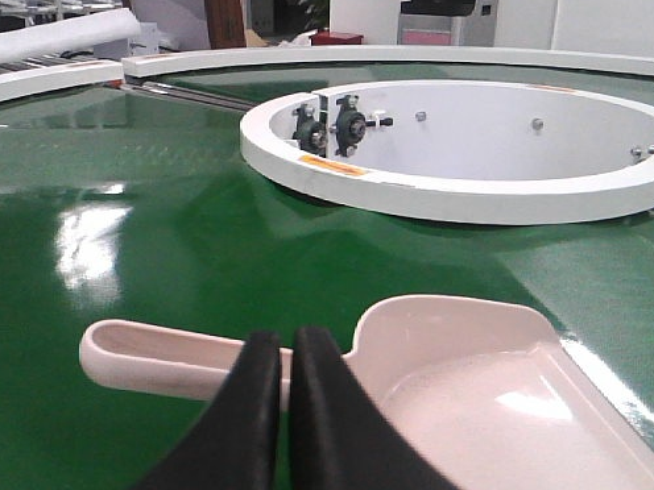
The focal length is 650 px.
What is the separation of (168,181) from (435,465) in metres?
0.506

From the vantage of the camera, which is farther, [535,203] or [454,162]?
[454,162]

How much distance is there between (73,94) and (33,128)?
0.252 m

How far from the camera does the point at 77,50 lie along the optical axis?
1741 millimetres

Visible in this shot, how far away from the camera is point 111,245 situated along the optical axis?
58.5cm

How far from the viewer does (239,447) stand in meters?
0.078

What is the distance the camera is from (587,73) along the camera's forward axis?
1.552 meters

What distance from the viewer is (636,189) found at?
66.0 centimetres

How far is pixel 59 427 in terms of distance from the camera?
361 mm

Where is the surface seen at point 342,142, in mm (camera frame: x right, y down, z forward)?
(25, -172, 1094)

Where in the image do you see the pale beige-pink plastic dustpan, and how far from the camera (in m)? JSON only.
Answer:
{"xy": [503, 423], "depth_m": 0.379}

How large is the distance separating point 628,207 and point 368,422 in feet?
2.120

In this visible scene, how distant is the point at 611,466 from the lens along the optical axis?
0.352 metres

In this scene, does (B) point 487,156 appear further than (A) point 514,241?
Yes

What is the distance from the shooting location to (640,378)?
42.0 cm

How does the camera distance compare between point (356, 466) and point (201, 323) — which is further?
point (201, 323)

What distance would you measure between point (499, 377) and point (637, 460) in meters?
0.086

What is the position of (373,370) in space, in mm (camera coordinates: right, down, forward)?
(25, 70, 367)
